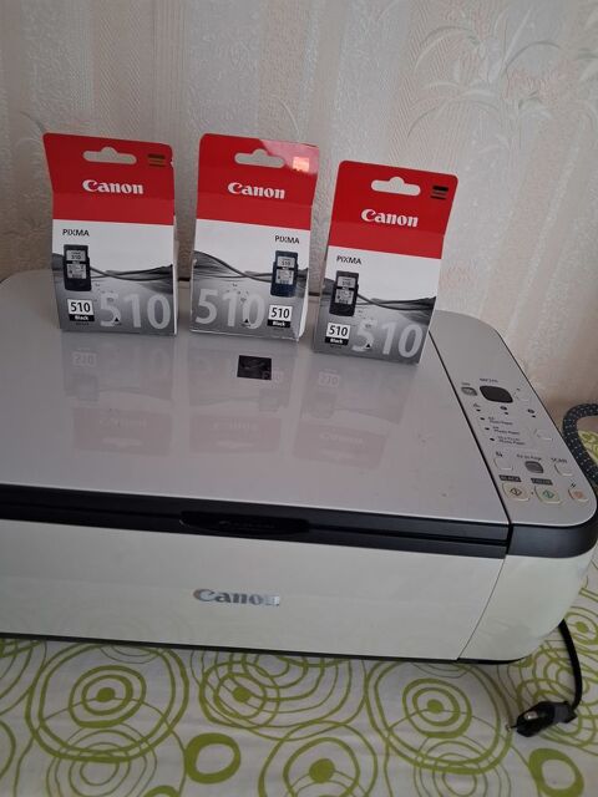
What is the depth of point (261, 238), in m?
0.465
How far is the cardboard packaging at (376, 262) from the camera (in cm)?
48.2
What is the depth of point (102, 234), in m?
0.443
